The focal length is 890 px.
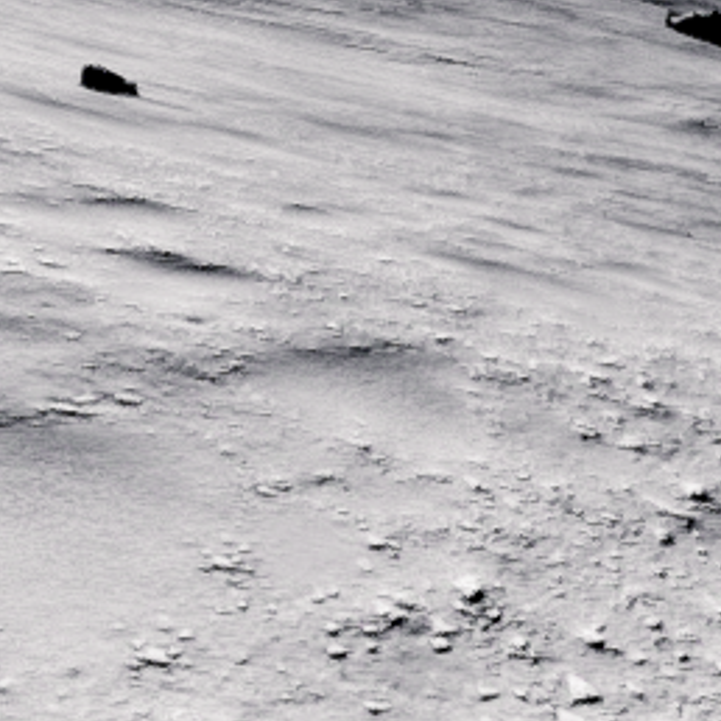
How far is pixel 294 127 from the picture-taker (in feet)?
34.8

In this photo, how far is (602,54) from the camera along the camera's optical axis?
90.8ft

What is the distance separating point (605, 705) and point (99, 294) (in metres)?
2.57

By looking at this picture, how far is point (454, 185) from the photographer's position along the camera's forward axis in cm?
936

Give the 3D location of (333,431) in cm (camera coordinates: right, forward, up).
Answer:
(-7, 308, -24)

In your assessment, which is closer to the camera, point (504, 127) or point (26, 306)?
point (26, 306)

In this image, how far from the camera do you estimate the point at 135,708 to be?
5.69ft

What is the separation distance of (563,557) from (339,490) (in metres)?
0.70

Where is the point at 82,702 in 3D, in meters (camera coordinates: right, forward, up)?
(-0.49, 1.72, -0.62)

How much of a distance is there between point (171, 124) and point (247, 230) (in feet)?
11.7

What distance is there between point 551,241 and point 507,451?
4693mm

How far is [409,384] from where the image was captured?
361 centimetres

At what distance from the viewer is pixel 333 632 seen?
2073mm

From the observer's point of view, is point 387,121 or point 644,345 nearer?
point 644,345

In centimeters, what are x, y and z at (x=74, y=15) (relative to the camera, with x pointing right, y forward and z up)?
(-484, 1640, 603)

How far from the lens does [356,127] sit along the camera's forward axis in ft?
38.1

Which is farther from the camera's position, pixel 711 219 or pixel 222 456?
pixel 711 219

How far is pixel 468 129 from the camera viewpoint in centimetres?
1372

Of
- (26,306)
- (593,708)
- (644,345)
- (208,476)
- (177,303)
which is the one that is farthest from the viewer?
(644,345)

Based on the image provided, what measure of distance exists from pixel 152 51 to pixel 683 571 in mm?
13369

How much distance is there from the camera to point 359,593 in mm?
2242

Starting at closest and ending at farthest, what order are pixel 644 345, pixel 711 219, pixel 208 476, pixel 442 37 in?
pixel 208 476
pixel 644 345
pixel 711 219
pixel 442 37

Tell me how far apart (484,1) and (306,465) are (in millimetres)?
35787
